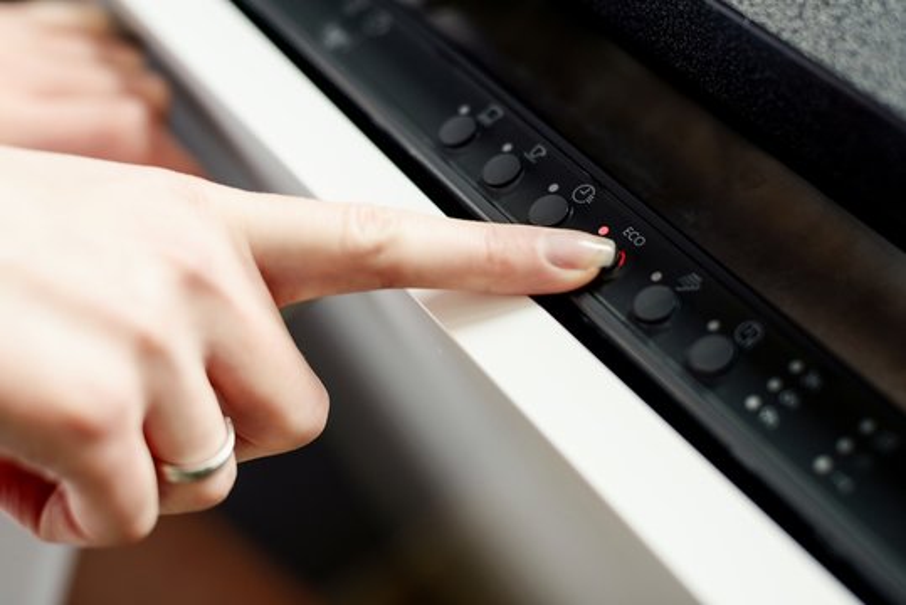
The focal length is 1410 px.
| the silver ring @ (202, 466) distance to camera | 29.1 centimetres |
